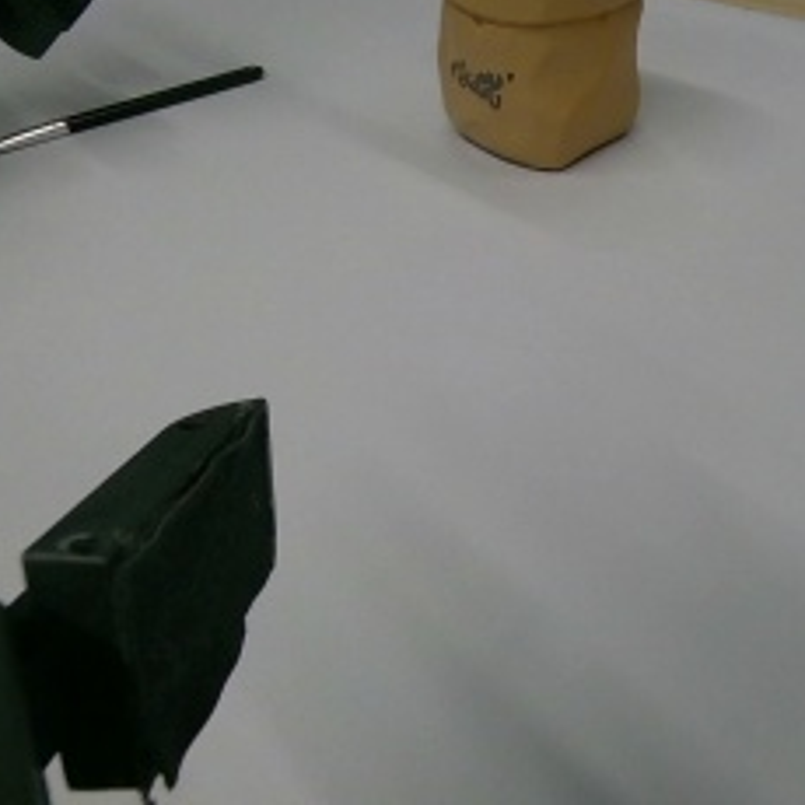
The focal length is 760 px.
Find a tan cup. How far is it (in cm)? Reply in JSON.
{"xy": [540, 61], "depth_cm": 27.5}
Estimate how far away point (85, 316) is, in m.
0.273
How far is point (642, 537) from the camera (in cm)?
18.4
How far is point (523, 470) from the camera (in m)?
0.202
